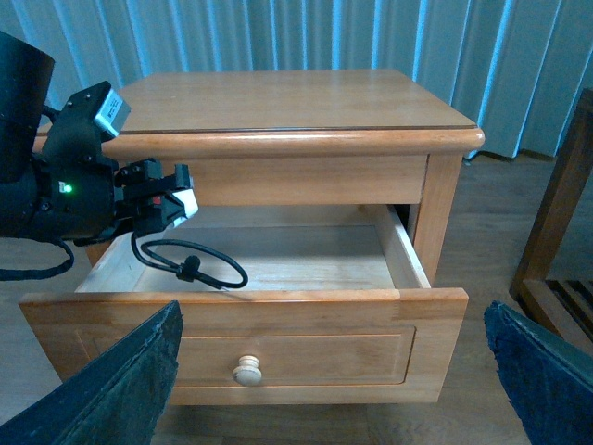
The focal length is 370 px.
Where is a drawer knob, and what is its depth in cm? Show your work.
Position in the image: (246, 375)
Endpoints: (243, 356), (249, 386)
Span in the image = √((249 - 243)² + (386 - 356)²) = 31 px
Real span ≈ 2.7 cm
Depth = focal length · real span / span in the image = 370 · 2.7 / 31 = 32.2 cm
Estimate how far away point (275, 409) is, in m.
0.644
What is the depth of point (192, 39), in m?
1.434
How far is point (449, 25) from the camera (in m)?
1.403
